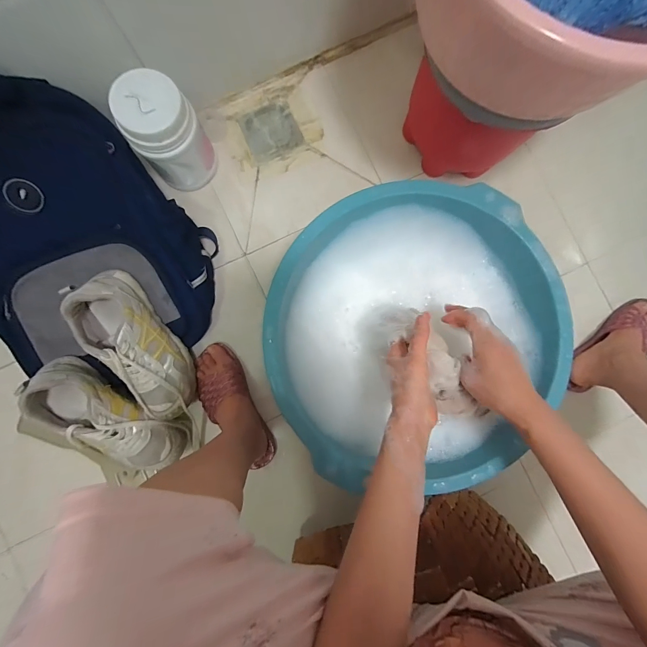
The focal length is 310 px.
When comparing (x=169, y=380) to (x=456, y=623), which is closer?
(x=456, y=623)

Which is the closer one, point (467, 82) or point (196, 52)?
point (467, 82)

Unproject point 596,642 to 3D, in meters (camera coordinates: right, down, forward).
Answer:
(0.258, 0.302, 0.294)

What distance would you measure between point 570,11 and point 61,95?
2.035 feet

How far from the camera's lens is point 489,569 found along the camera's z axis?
1.349 feet

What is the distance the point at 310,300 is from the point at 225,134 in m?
0.408

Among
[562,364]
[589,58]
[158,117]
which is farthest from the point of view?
[158,117]

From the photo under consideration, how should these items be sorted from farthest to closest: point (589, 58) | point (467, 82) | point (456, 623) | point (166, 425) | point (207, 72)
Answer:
point (207, 72), point (166, 425), point (467, 82), point (456, 623), point (589, 58)

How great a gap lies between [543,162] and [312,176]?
457 millimetres

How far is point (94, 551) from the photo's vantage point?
0.169m

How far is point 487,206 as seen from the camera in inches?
16.32

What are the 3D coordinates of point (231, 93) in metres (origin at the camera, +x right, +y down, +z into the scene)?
(-0.182, -0.455, 0.615)

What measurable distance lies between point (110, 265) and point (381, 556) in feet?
1.772

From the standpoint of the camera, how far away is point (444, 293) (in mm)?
485

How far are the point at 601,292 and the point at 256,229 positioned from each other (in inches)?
26.99

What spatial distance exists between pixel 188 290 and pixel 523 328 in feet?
1.713

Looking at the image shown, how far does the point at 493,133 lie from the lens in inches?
18.02

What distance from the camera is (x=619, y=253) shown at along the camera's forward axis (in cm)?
61.7

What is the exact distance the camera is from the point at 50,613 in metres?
0.151

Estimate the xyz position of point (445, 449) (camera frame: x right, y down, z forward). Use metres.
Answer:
(0.169, 0.174, 0.430)

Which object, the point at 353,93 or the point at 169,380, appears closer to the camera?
the point at 169,380

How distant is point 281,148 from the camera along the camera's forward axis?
60.8 centimetres

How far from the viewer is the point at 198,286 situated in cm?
52.4
